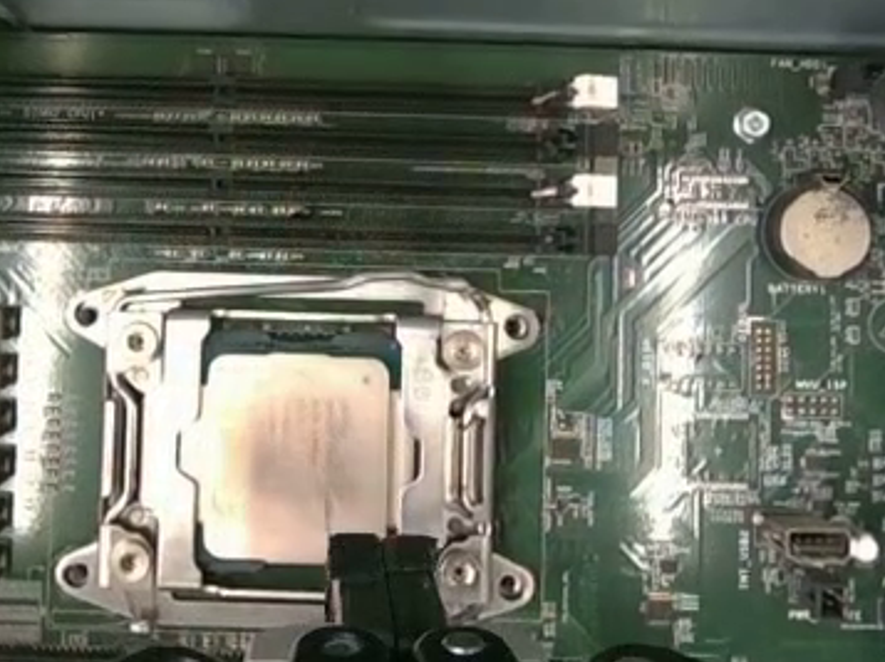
Please say which way the silver cpu cover at (x=130, y=452) must be moved horizontally for it to be centred in this photo.

Right.

in the image, relative to the silver cpu cover at (x=130, y=452), is the coin battery left or right?

Right.

Given a maximum jaw aperture of 5.5 centimeters, is the coin battery too wide to be grasped between the jaws?

No.

With respect to the picture, does the coin battery head down or up to reach the silver cpu cover at (x=130, y=452)?

Down.

